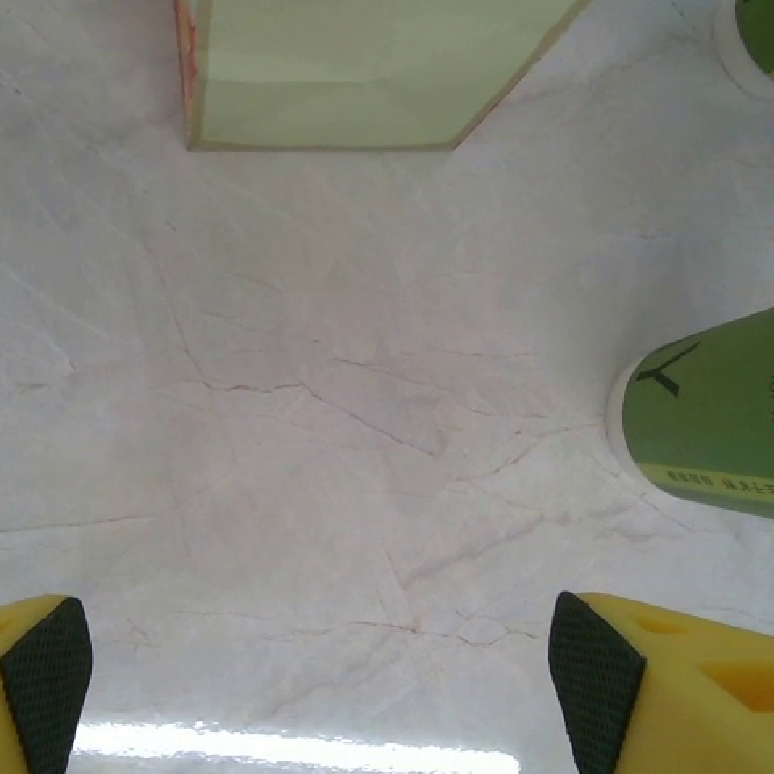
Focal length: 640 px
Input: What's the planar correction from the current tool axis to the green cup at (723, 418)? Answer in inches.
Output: Aligning the claw with the green cup at (723, 418) in the gripper's own frame takes 5.1 inches to the right and 1.0 inches down.
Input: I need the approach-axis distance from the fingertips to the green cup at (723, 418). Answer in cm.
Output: In the gripper's forward direction, the gap from the tips to the green cup at (723, 418) measures 10.8 centimeters.
